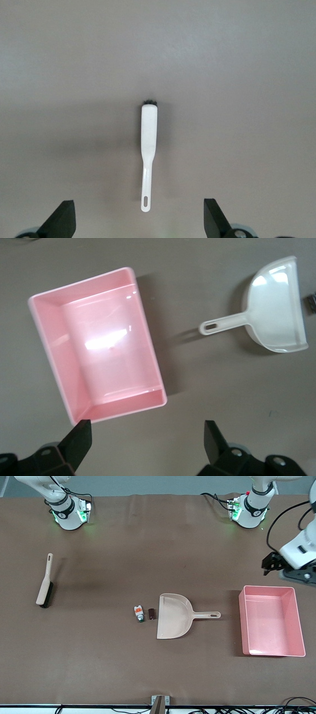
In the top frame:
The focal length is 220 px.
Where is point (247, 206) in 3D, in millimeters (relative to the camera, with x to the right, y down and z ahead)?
(270, 265, 654)

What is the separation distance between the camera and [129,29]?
1.759ft

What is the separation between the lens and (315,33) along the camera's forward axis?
0.54m

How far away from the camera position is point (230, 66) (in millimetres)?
559

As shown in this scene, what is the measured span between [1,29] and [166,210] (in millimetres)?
655

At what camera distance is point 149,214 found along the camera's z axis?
0.66 meters

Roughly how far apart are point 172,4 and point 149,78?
0.18 meters

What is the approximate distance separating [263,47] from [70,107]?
51.9 centimetres

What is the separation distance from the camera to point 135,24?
1.751 ft

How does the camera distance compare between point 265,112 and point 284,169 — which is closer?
point 265,112

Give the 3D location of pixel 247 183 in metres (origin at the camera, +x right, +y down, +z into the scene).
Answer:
(0.260, 0.187, 0.636)

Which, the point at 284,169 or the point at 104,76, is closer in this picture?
the point at 104,76

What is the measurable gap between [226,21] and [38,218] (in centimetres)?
76.8

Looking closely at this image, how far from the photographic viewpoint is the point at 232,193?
2.110 ft

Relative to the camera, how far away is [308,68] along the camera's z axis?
0.56 meters

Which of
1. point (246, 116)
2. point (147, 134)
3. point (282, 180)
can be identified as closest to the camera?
point (147, 134)

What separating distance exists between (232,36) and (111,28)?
0.30 metres

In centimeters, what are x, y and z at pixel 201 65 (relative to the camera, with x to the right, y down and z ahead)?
(11.1, -13.5, 55.7)

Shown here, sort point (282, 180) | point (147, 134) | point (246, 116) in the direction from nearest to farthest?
point (147, 134), point (246, 116), point (282, 180)

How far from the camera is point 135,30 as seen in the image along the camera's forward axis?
53.7 cm

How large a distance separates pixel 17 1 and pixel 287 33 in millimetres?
659

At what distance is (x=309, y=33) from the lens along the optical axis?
0.54m
